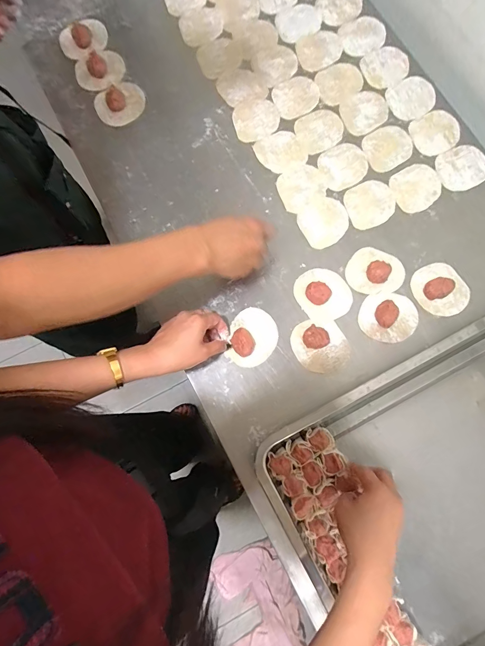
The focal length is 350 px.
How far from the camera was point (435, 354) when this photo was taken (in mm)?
448

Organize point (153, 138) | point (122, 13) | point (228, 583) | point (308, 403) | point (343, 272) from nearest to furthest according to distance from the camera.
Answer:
1. point (308, 403)
2. point (343, 272)
3. point (153, 138)
4. point (122, 13)
5. point (228, 583)

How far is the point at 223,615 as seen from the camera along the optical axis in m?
1.01

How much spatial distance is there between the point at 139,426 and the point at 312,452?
792 millimetres

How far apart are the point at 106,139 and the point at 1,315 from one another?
1.435ft

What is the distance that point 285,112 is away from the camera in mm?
629

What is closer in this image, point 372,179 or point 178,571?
point 372,179

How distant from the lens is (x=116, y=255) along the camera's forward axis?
363mm

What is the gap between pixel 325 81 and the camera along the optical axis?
0.64 metres

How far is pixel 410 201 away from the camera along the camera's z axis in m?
0.57

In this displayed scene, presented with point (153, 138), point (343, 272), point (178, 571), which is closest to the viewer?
point (343, 272)

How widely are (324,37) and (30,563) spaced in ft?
2.72

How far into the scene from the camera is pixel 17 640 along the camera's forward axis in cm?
13.1

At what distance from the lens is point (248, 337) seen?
498 millimetres

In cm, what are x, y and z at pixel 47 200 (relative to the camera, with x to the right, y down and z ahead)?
(-27.2, -16.7, 51.7)

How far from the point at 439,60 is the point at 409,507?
75.0 centimetres

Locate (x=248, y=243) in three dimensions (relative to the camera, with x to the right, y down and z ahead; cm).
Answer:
(0.8, -9.6, 45.1)

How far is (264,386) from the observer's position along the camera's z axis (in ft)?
1.62

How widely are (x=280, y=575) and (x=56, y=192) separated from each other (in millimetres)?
1192

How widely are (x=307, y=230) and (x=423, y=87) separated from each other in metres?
0.34

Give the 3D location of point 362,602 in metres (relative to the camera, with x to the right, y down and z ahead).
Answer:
(0.109, 0.252, 0.284)

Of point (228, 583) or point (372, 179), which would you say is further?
point (228, 583)

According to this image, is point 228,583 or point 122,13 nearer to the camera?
point 122,13
